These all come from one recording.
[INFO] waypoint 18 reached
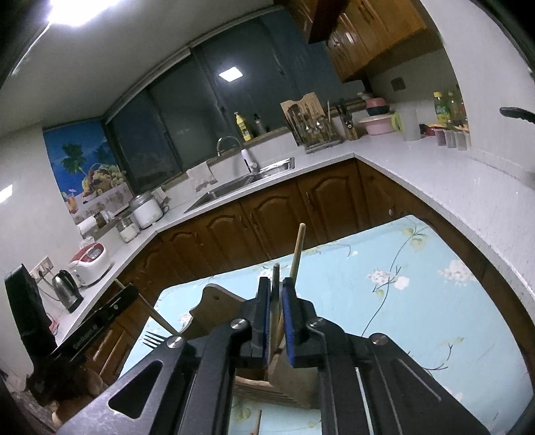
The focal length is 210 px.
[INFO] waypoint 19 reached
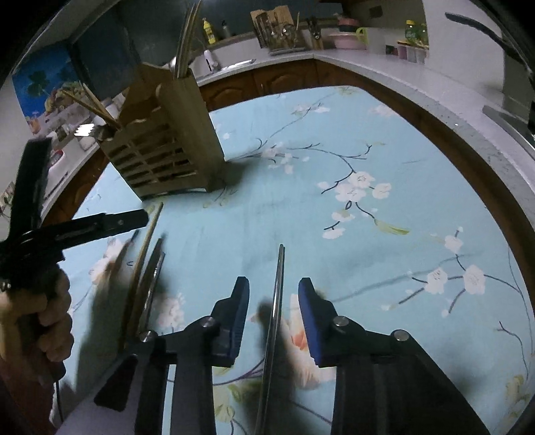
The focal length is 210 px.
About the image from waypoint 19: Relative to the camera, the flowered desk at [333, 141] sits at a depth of 24 cm.
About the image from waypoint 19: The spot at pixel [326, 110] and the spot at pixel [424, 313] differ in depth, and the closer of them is the spot at pixel [424, 313].
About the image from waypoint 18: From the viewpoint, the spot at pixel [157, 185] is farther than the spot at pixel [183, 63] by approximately 59 cm.
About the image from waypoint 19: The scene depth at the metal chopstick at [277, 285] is 14 cm.
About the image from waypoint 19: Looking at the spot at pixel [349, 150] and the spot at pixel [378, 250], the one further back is the spot at pixel [349, 150].
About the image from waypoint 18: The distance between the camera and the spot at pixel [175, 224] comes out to 132 cm.
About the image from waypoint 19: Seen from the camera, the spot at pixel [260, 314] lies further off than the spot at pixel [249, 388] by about 3 cm.
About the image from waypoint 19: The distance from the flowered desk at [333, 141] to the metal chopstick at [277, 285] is 20 cm.
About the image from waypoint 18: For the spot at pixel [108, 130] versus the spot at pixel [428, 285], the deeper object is the spot at pixel [108, 130].
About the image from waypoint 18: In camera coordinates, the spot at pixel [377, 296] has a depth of 30 cm.
